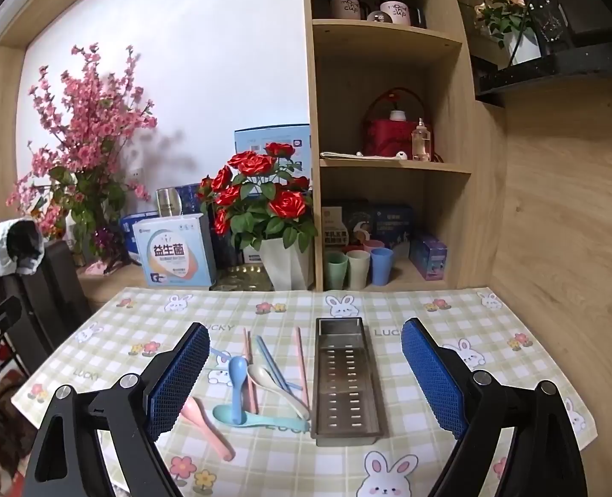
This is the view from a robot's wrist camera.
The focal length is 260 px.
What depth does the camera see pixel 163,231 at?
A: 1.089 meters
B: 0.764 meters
B
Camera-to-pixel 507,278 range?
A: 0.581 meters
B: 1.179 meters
A
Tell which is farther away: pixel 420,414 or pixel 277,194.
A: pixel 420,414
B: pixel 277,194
B
